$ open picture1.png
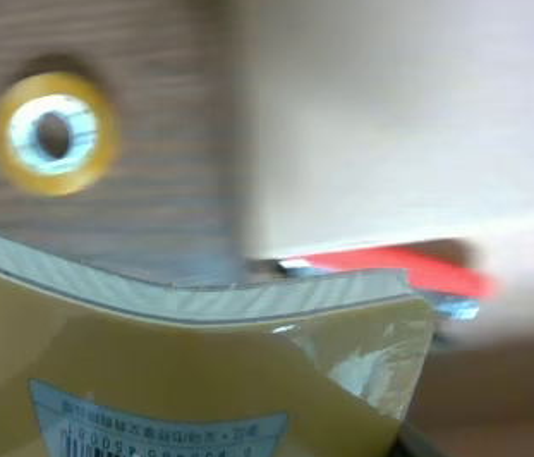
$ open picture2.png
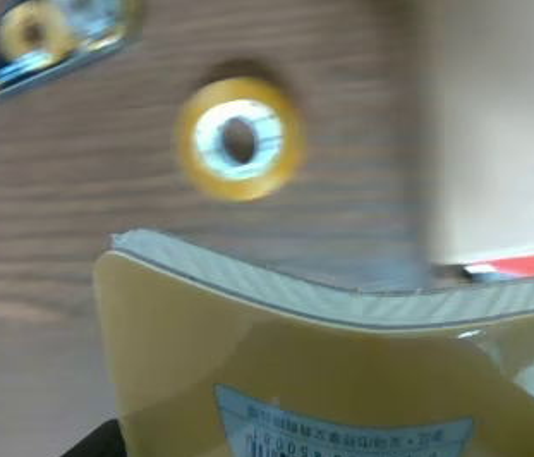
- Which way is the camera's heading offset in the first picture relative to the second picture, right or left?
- Right
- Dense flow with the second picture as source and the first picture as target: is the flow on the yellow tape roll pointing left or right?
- Left
